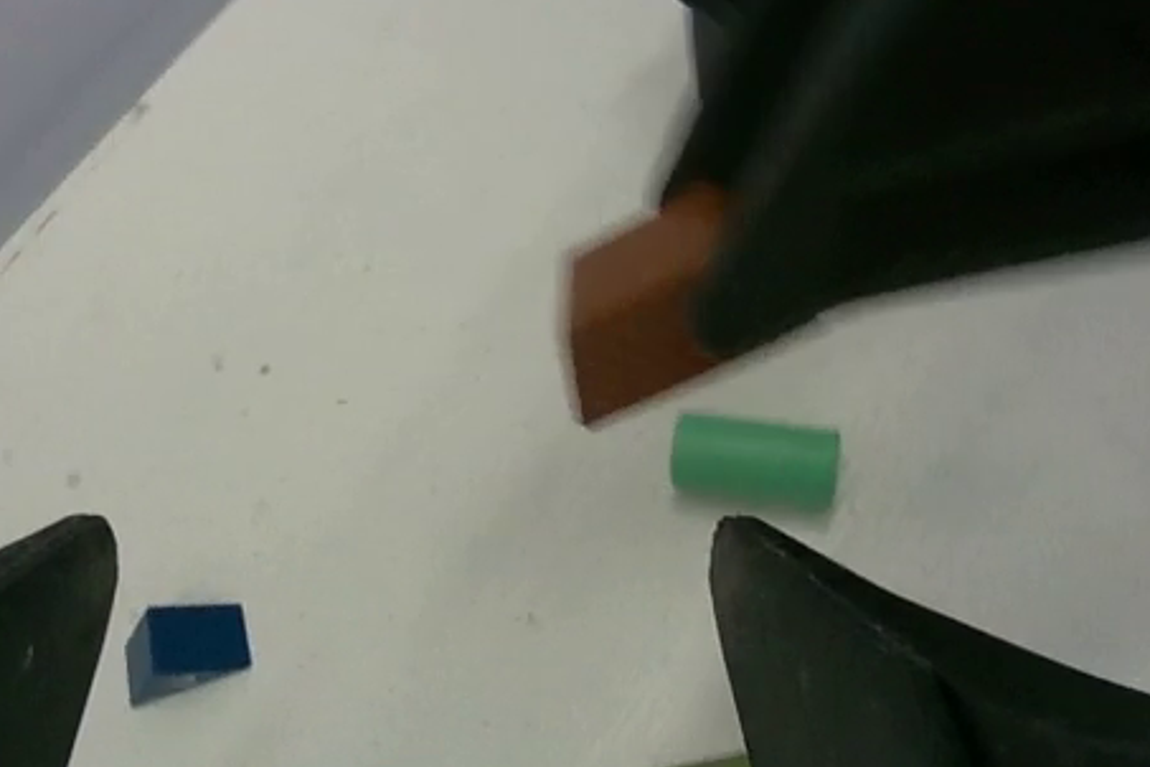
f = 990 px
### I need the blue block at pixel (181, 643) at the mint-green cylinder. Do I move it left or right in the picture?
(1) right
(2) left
1

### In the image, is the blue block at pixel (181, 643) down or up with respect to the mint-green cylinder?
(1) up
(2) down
2

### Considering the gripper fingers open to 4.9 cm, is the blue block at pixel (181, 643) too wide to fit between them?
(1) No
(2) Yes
1

